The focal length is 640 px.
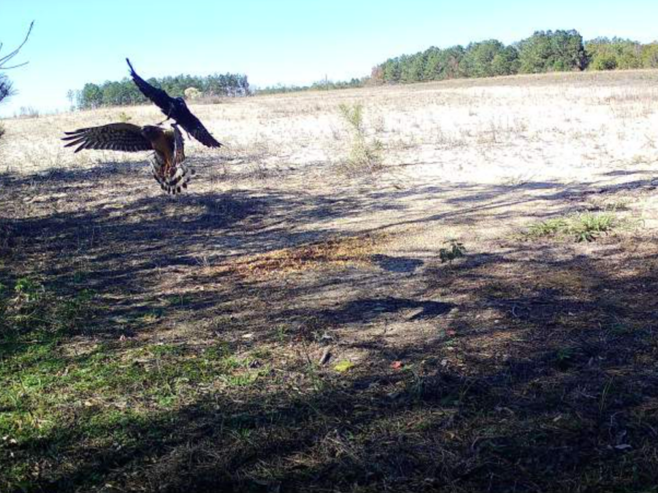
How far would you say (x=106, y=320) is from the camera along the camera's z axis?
4953 mm

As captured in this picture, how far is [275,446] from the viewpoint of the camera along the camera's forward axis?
3025 mm

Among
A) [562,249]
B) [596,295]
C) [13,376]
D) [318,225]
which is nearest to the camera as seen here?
[13,376]

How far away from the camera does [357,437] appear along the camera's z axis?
10.0 feet

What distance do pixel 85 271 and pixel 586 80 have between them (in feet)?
114

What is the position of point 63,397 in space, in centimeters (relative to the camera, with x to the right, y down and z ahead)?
(-151, 86, 366)

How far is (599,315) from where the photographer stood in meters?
4.41

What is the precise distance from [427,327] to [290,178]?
762cm

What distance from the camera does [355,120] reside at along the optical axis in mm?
12628

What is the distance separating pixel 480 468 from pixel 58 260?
17.9 ft

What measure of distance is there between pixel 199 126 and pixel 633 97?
20.3 m

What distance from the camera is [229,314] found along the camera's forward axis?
196 inches

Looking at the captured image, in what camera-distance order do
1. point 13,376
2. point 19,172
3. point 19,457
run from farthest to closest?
point 19,172
point 13,376
point 19,457

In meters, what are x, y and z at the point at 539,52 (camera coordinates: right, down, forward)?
(18.69, -17.27, 56.48)

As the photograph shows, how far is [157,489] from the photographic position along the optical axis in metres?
2.75

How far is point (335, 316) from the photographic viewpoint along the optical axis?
15.6ft

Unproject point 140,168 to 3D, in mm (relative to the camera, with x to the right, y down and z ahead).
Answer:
(-3788, -1566, 12864)

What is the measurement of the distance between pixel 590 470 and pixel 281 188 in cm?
856

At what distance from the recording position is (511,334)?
419 cm

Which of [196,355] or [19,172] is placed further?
[19,172]

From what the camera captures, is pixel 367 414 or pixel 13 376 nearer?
pixel 367 414

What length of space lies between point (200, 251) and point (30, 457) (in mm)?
4190
